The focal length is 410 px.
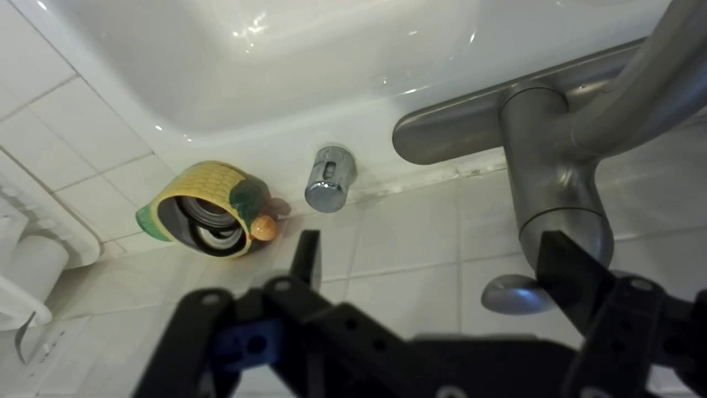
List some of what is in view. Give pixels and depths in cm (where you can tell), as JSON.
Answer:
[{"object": "tiled wall", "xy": [409, 298], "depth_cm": 34.4}, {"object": "chrome cap", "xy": [330, 179], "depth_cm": 38.9}, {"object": "yellow holder", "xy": [204, 207]}]

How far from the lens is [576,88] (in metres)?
0.330

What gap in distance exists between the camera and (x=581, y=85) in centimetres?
32.8

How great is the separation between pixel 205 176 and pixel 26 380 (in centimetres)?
38.1

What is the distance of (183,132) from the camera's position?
1.528ft

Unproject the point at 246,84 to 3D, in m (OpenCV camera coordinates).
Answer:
(-0.138, -0.147, 0.516)

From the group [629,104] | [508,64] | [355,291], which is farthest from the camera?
[355,291]

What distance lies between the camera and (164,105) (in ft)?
1.521

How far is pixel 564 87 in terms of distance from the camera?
0.332 meters

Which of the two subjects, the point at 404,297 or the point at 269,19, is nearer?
the point at 404,297

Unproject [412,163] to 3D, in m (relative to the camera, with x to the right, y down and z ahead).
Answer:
(0.060, -0.038, 0.425)

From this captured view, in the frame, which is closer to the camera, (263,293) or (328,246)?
(263,293)

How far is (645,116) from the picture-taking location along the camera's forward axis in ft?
0.574

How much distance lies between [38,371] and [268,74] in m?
0.492

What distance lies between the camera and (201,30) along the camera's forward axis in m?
0.532

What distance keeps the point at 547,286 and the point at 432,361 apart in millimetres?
96

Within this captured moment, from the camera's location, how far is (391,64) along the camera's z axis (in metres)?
0.406

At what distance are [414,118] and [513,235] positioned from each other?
13.9 centimetres
